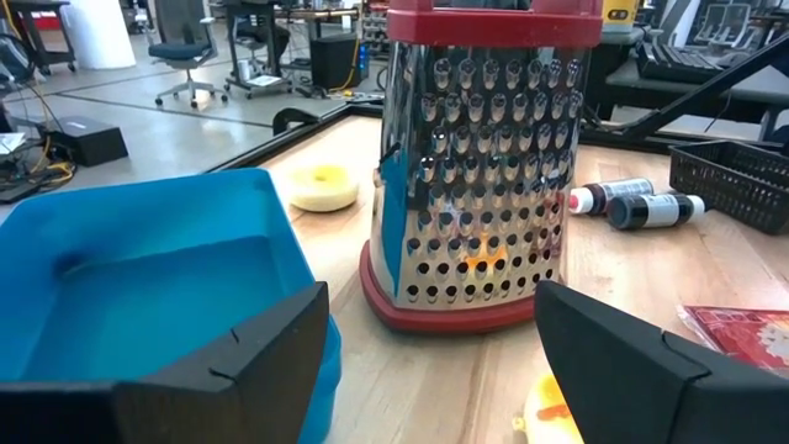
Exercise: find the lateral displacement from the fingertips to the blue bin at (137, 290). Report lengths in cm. left: 21.8 cm
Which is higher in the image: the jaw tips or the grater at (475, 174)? the grater at (475, 174)
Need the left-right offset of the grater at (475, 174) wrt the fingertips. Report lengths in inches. right: 1.4 in
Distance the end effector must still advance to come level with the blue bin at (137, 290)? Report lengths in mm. 181 mm
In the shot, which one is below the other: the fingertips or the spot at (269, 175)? the fingertips
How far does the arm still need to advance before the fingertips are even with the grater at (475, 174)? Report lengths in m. 0.134 m
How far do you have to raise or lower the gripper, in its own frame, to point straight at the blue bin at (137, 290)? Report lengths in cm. down: 10.0 cm
